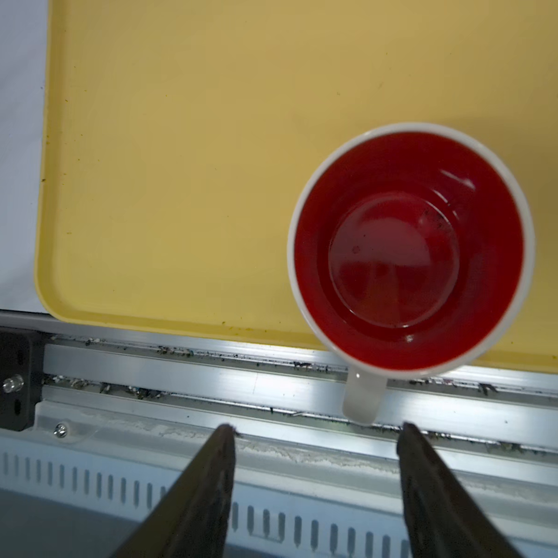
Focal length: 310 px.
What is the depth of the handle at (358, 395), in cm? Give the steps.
Physical span ≈ 1.5 cm
Opposite edges: (344, 392), (381, 402)
Apparent span = √((381 - 344)² + (402 - 392)²) = 38 px
Distance = focal length · physical span / apparent span = 310 · 1.5 / 38 = 12.2 cm
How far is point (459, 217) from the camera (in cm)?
16.7
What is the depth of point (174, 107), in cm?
22.1
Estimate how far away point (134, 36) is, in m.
0.229
